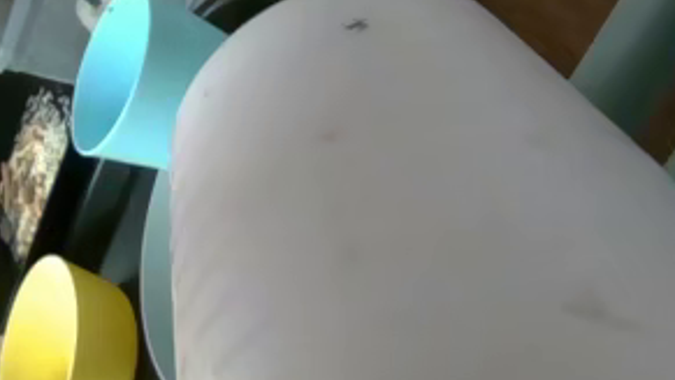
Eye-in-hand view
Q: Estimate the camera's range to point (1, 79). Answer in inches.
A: Roughly 28 in
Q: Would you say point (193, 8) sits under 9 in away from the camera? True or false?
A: False
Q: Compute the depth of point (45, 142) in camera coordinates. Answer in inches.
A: Roughly 25 in
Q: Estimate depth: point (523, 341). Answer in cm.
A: Roughly 7 cm
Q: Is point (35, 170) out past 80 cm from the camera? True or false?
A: False
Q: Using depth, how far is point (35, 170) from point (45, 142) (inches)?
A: Roughly 1 in
